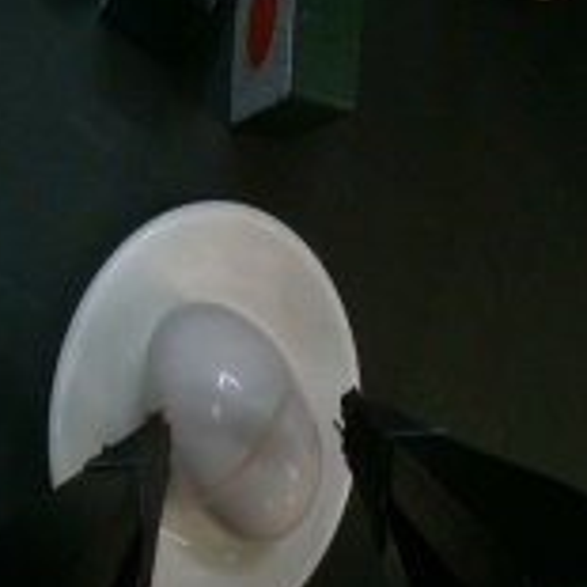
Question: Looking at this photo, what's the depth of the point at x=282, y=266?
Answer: It's 7.9 in away.

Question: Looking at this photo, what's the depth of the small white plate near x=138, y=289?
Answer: It's 7.0 in away.

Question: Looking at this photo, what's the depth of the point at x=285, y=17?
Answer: It's 6.9 in away.

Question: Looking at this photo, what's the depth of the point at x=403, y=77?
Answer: It's 9.2 in away.

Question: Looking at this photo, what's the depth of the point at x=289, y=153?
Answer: It's 8.3 in away.

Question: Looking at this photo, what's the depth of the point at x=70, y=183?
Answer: It's 7.0 in away.

